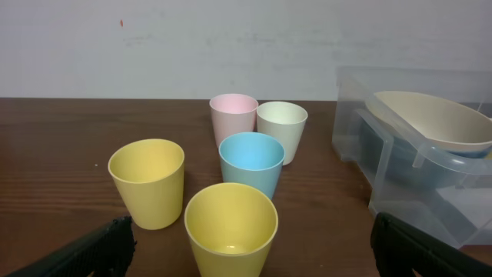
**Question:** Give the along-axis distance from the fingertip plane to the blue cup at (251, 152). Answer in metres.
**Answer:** 0.211 m

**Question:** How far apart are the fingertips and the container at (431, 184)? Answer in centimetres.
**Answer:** 22.7 cm

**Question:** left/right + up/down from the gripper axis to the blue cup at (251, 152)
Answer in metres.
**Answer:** right by 0.005 m; down by 0.085 m

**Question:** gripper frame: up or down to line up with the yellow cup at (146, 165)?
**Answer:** down

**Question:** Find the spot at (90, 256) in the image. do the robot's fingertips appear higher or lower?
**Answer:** higher

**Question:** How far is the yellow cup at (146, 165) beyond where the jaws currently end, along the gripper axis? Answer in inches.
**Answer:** 7.0 in

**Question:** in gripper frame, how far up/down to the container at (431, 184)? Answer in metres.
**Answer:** down by 0.071 m

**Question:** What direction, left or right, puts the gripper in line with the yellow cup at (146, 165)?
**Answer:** left

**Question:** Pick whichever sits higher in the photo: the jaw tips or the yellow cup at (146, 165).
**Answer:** the yellow cup at (146, 165)

